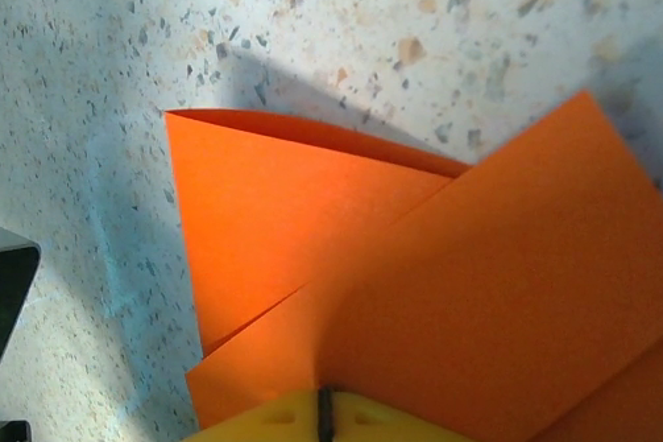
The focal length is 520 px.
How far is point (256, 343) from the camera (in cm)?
9.5
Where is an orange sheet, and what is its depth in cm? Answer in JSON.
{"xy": [548, 260], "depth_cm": 5.6}
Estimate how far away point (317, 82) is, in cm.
7.7
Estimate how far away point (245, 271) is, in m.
0.091
